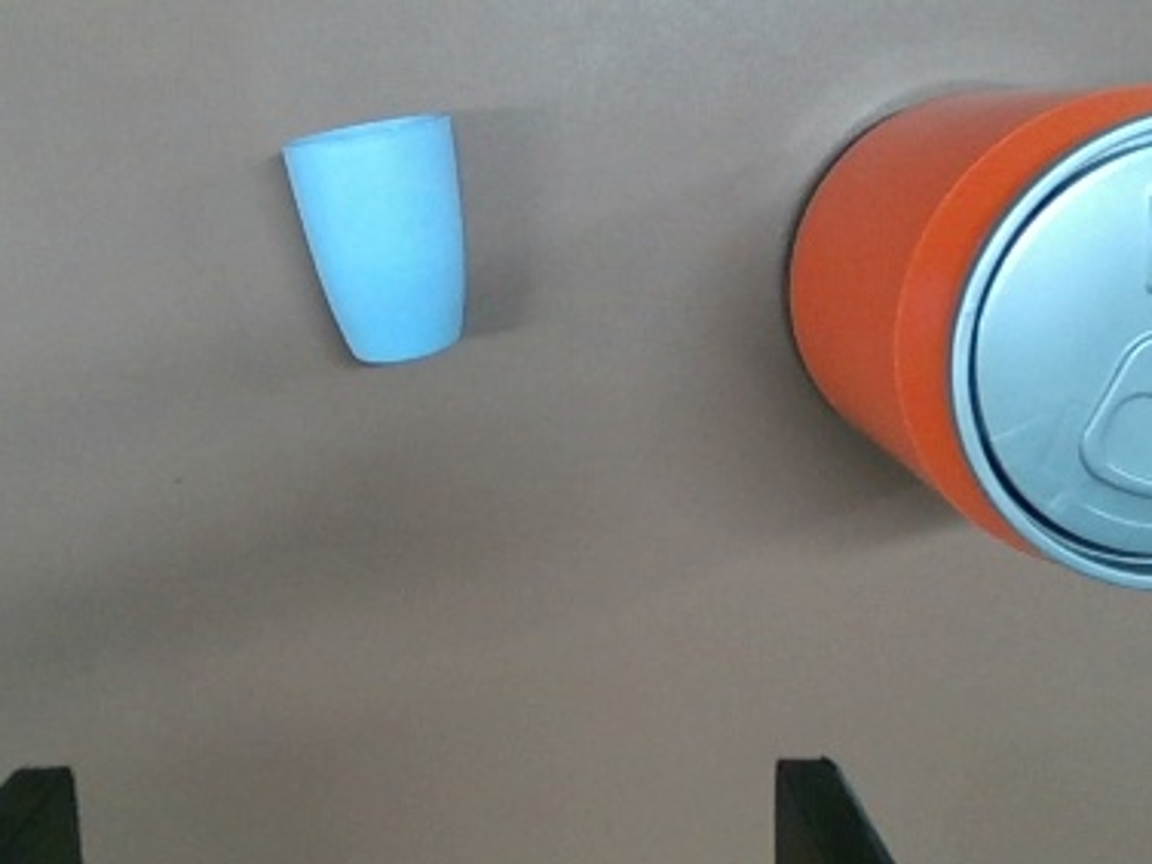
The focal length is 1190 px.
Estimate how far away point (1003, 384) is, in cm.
39.8
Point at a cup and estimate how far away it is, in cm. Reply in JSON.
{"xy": [372, 182], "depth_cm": 51.2}
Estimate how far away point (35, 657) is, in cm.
63.0
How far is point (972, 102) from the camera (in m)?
0.512
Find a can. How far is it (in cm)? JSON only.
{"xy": [1135, 320], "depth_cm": 39.1}
